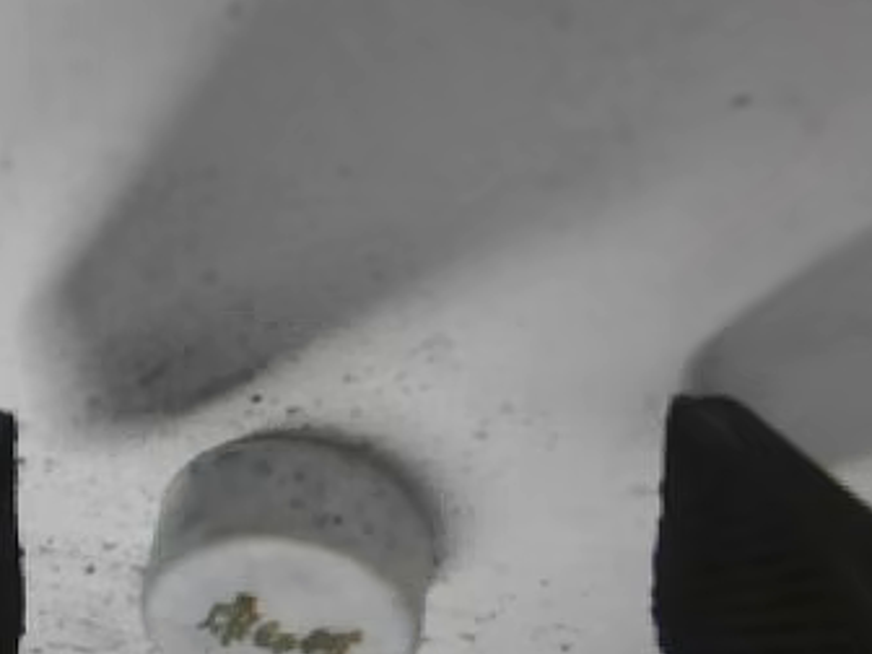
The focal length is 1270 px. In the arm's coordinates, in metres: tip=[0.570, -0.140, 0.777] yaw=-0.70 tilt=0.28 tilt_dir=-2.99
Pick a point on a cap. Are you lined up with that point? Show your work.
Cap: pixel (291, 569)
Where the gripper would land: (346, 496)
Gap right in the image ≈ -0.005 m
Gap up in the image ≈ -0.007 m
Image right, in the arm's axes = (cos(yaw), sin(yaw)) = (cos(-0.70), sin(-0.70)) = (0.765, -0.644)
Image up, in the arm's axes = (-sin(yaw), cos(yaw)) = (0.644, 0.765)
Move = gap right * image right + gap up * image up = -0.005 * (0.765, -0.644) + (-0.007) * (0.644, 0.765) = (-0.008, -0.002) m
New position = tip + move = (0.570, -0.140) + (-0.008, -0.002) = (0.562, -0.142) m
Length of the move = sqrt((-0.008)^2 + (-0.002)^2) = 0.008 m
Lined up (within 0.02 m)? 0.008 < 0.02, so yes
